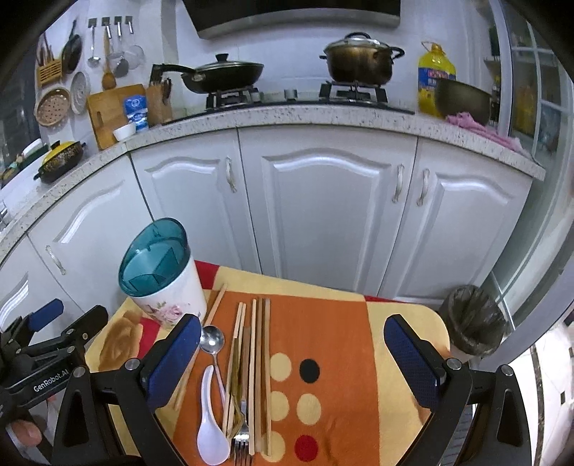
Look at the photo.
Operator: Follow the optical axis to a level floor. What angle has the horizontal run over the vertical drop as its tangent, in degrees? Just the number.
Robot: 54
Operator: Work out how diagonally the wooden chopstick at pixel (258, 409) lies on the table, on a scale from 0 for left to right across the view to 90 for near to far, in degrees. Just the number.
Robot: 88
